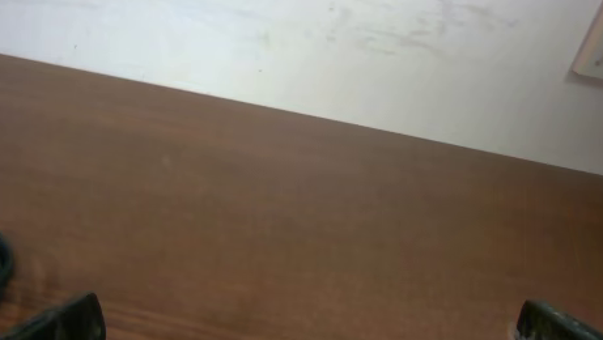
Could you estimate how far pixel 427,32 is from the camera? Close to 57 centimeters.
quick q: pixel 63,161 farther from cam than pixel 228,339? Reply YES or NO. YES
Please tell me the depth of pixel 382,217 as seen from the camera. 44 centimeters.
Estimate depth: pixel 46,54. Looks like 62 centimeters.
Based on this photo, what's the distance between pixel 233,8 and pixel 228,339? Around 44 centimeters, point to point.
